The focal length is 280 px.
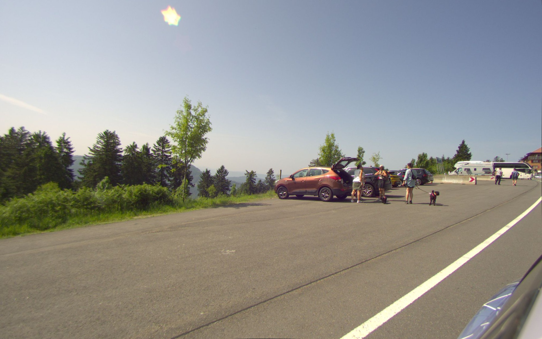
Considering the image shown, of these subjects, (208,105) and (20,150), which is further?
(20,150)

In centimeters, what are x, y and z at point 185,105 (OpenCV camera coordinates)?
(-373, -265, 1276)

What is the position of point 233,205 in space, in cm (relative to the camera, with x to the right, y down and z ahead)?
(-149, 166, 1220)

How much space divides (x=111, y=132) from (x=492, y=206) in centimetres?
8720

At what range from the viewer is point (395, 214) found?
913 cm

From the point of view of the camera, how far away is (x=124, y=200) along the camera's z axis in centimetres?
1078

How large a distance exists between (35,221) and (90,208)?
5.28 feet

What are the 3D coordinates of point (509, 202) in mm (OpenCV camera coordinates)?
(10380, 1512, 11993)

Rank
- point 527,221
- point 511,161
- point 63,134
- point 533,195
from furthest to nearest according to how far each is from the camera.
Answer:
point 63,134 → point 511,161 → point 533,195 → point 527,221

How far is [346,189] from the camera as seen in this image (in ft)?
42.9

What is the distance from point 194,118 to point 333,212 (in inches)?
295

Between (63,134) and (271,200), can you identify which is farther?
(63,134)

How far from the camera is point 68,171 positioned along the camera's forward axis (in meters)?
74.1

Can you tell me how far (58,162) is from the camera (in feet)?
216

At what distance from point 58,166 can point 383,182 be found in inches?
2903

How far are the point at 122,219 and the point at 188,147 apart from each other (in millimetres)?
4513

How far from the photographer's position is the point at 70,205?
30.7 ft

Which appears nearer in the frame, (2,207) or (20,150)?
(2,207)

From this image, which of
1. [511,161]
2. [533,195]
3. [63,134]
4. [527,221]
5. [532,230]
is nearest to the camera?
[532,230]

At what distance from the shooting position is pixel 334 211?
9773mm

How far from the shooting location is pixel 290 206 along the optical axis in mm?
11234

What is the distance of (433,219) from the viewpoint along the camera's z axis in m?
8.06

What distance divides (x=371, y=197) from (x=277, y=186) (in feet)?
16.4
